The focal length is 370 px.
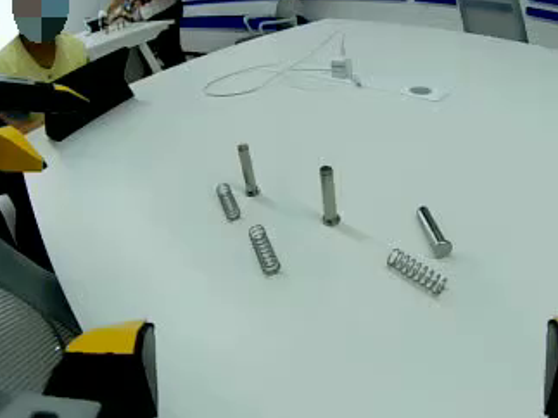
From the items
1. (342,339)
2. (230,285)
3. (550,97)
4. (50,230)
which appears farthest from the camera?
(550,97)

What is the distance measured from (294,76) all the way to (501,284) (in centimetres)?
59.1

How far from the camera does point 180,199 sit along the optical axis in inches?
16.16

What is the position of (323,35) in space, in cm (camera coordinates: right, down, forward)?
(12.5, -53.1, 102.0)

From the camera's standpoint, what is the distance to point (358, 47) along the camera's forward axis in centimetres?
85.2

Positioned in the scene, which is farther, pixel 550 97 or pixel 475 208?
pixel 550 97

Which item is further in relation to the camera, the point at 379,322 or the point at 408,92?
the point at 408,92

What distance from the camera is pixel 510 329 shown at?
0.210 meters

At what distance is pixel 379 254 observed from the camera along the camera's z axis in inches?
11.70

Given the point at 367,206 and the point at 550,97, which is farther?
the point at 550,97

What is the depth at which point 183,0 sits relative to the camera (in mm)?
3949

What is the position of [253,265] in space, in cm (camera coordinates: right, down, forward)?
(-2.3, 4.9, 31.3)

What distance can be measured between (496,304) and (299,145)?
315mm

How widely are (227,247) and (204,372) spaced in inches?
5.00

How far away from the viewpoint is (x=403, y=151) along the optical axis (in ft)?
1.382

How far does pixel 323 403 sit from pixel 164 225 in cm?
24.7

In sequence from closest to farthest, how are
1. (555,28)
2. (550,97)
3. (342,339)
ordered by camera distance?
(342,339)
(550,97)
(555,28)

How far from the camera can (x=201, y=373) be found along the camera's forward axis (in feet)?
0.770

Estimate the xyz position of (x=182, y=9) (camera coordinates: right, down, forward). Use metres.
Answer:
(-0.835, -1.516, 2.496)

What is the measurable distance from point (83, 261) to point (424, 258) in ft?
1.095

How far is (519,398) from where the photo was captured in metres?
0.170

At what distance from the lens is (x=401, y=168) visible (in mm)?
393

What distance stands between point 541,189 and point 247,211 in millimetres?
317
